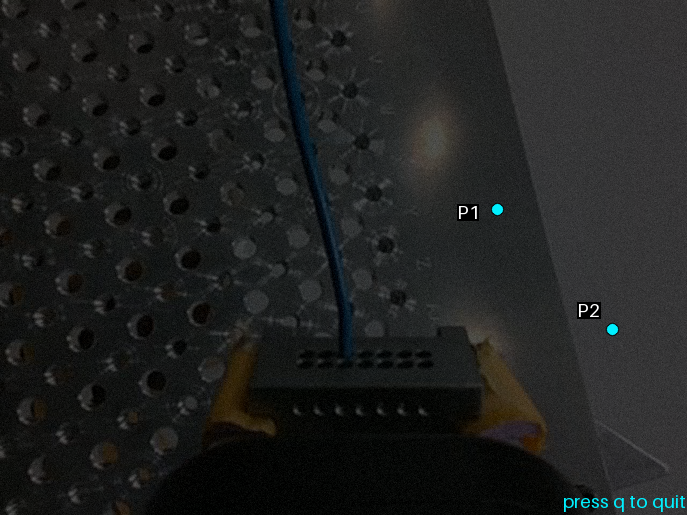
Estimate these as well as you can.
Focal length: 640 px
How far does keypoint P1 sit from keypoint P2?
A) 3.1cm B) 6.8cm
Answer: B
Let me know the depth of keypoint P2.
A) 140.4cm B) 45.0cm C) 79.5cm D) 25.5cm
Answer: D
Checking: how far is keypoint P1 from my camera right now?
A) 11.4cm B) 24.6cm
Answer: B
